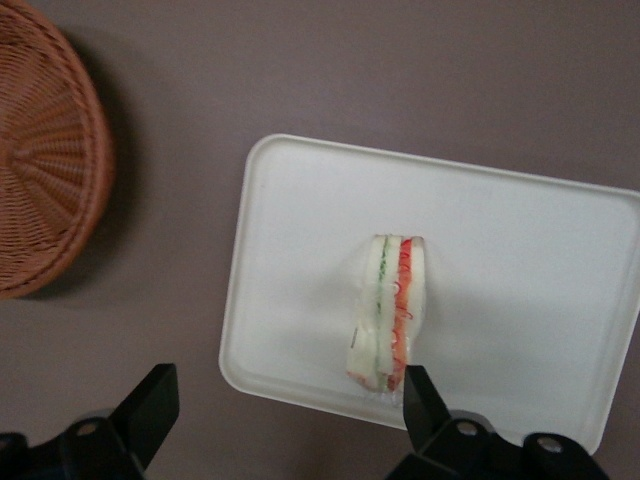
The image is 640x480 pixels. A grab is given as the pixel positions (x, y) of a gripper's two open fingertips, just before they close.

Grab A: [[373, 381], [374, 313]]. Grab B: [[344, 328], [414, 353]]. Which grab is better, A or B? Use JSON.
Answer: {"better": "B", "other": "too_narrow"}

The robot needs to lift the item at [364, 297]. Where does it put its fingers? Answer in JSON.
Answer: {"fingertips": [[346, 303], [431, 321]]}

